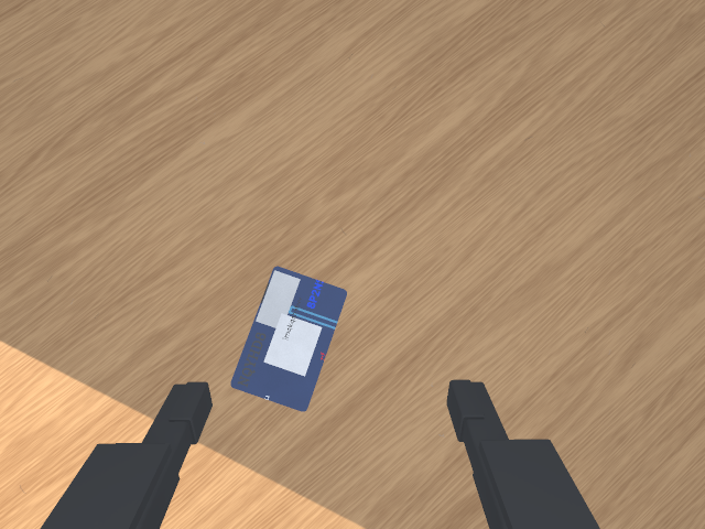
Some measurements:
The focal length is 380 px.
**Question:** How far in front of the end effector tip, along its axis, is the card?
(a) 56 millimeters (b) 96 millimeters
**Answer:** (b)

**Question:** Must the end effector translate rightward to align with the card?
(a) No (b) Yes
**Answer:** (a)

**Question:** The surface at (212, 476): still ahead of the fingertips after they advance 100 millimeters in the direction they face?
(a) No (b) Yes
**Answer:** (a)

**Question:** How far is it from the fingertips to the surface at (553, 104)?
(a) 57 millimeters (b) 595 millimeters (c) 125 millimeters (d) 273 millimeters
**Answer:** (d)

